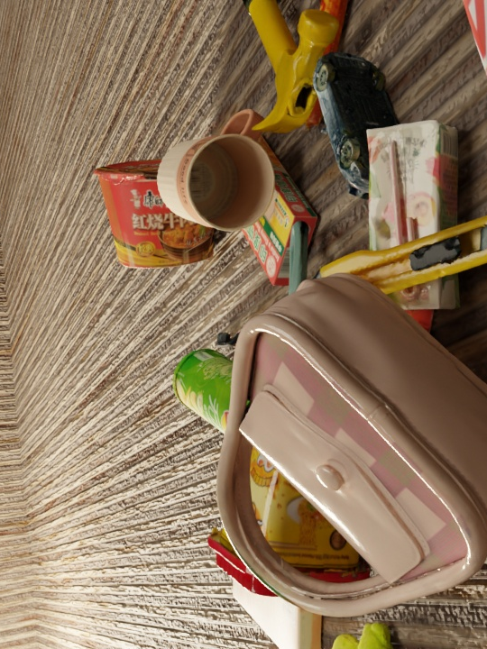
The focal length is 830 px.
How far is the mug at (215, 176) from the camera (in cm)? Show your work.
Opposite edges: (156, 182), (274, 182)
Real size ~ 10.9 cm
Size in the image = 274 - 156 = 118 px
Depth = focal length * real size / size in the image = 830 * 10.9 / 118 = 76.7 cm
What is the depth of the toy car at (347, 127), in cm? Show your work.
Opposite edges: (323, 56), (366, 196)
Real size ~ 10.7 cm
Size in the image = sqrt((366 - 323)**2 + (196 - 56)**2) = 146 px
Depth = focal length * real size / size in the image = 830 * 10.7 / 146 = 60.8 cm
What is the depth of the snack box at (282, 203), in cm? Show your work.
Opposite edges: (260, 139), (285, 285)
Real size ~ 14.1 cm
Size in the image = sqrt((285 - 260)**2 + (285 - 139)**2) = 148 px
Depth = focal length * real size / size in the image = 830 * 14.1 / 148 = 79.1 cm
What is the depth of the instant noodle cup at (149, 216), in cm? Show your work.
Opposite edges: (110, 228), (214, 229)
Real size ~ 11.7 cm
Size in the image = sqrt((214 - 110)**2 + (229 - 228)**2) = 104 px
Depth = focal length * real size / size in the image = 830 * 11.7 / 104 = 93.4 cm
